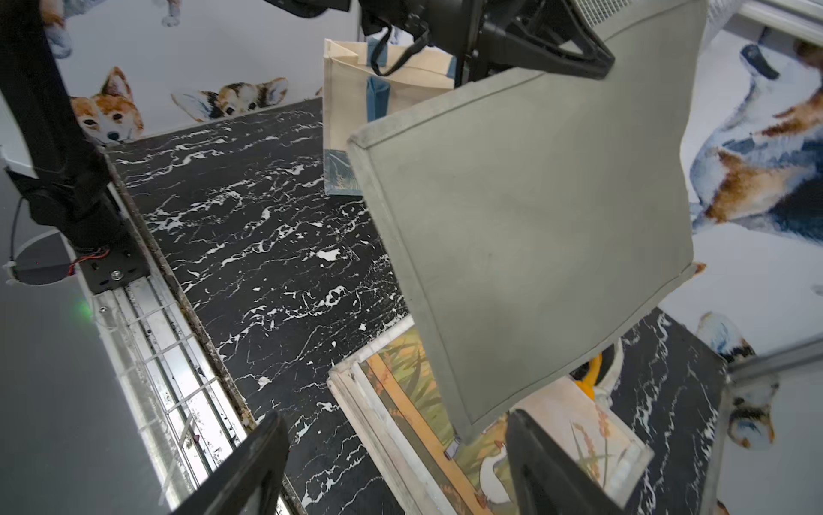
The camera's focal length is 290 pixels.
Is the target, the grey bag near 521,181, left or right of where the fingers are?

Right

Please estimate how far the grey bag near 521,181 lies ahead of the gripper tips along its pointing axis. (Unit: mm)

144 mm

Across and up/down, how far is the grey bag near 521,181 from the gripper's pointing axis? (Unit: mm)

84 mm right; 44 mm up

